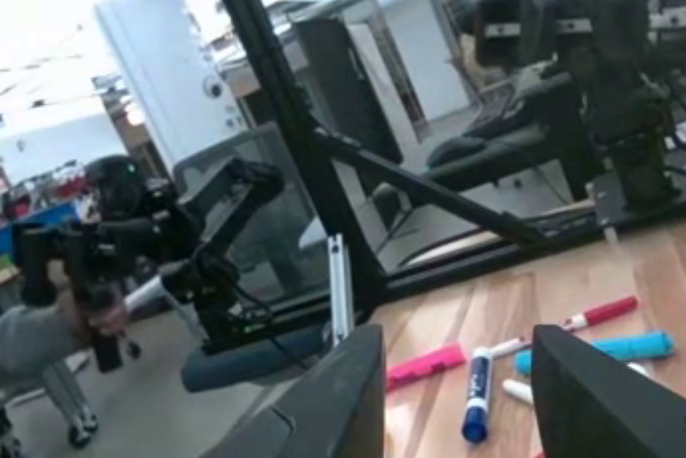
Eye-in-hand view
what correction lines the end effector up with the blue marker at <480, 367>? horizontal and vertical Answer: 0.057 metres to the right and 0.233 metres down
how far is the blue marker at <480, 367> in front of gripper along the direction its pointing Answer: 0.366 metres
